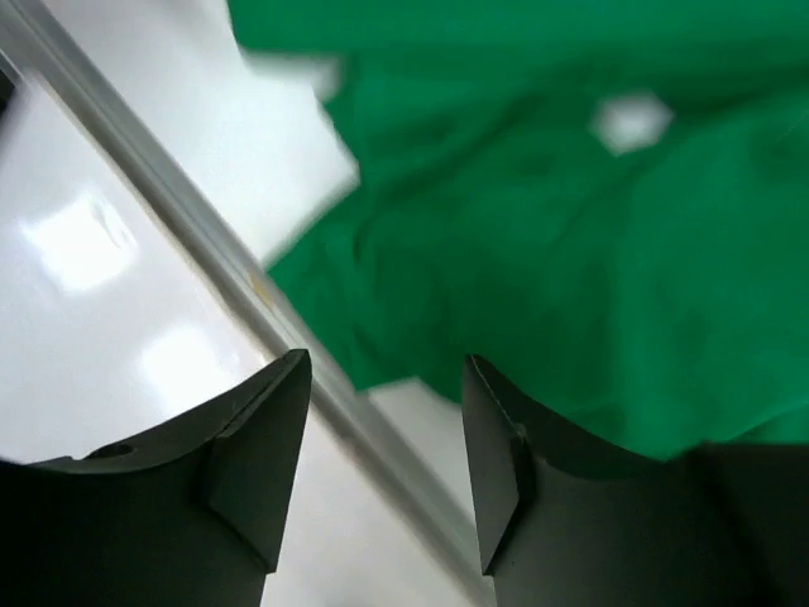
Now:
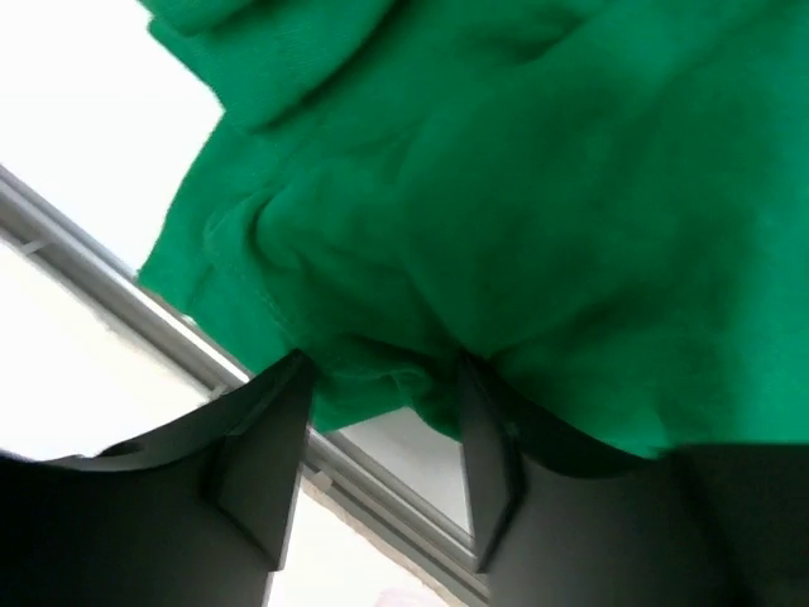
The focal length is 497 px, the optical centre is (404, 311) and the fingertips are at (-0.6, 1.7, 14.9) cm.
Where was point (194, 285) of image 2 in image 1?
[299, 277]
